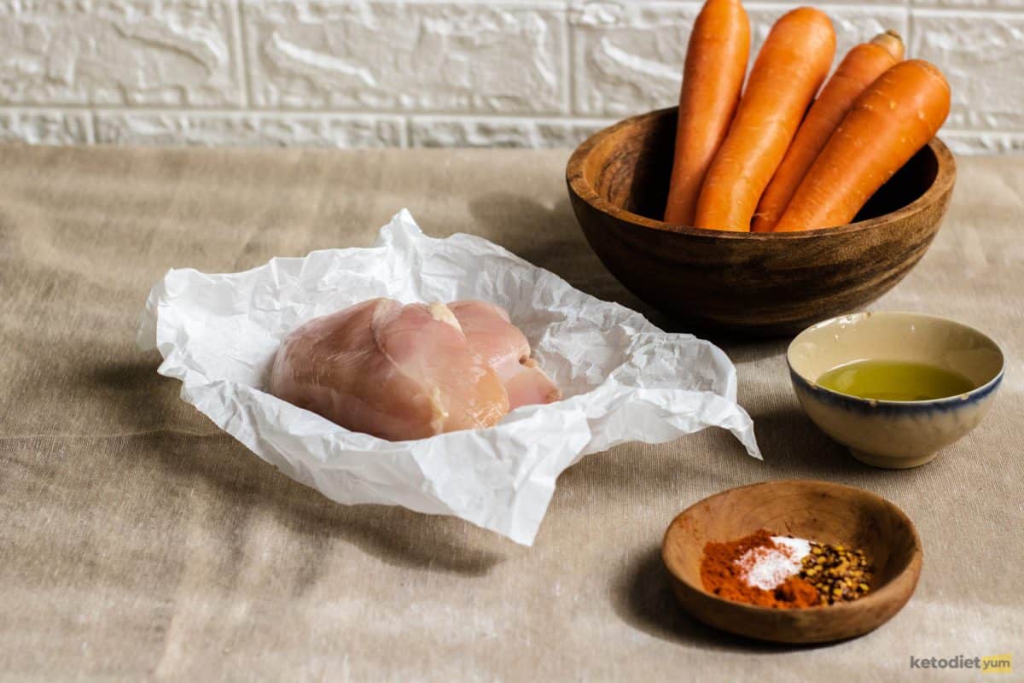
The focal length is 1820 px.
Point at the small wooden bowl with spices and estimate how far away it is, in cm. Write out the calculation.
Position in the image: (793, 561)
Edge pixels: (664, 559), (920, 561)
Span in pixels = √((920 − 664)² + (561 − 559)²) = 256 px
True span ≈ 10.8 cm
Depth = focal length × true span / span in pixels = 1820 × 10.8 / 256 = 76.8 cm
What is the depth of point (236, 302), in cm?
94.6
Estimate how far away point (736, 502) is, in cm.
80.0
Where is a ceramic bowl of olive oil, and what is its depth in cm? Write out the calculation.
Position in the image: (895, 383)
Edge pixels: (790, 379), (997, 387)
Span in pixels = √((997 − 790)² + (387 − 379)²) = 207 px
True span ≈ 9.8 cm
Depth = focal length × true span / span in pixels = 1820 × 9.8 / 207 = 86.2 cm
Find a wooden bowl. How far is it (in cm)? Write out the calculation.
Position in the image: (747, 258)
Edge pixels: (578, 218), (922, 255)
Span in pixels = √((922 − 578)² + (255 − 218)²) = 346 px
True span ≈ 17.5 cm
Depth = focal length × true span / span in pixels = 1820 × 17.5 / 346 = 92.1 cm
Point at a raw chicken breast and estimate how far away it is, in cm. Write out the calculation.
Position in the image: (389, 370)
Edge pixels: (276, 356), (503, 387)
Span in pixels = √((503 − 276)² + (387 − 356)²) = 229 px
True span ≈ 10.7 cm
Depth = focal length × true span / span in pixels = 1820 × 10.7 / 229 = 85.0 cm
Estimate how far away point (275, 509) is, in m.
0.837
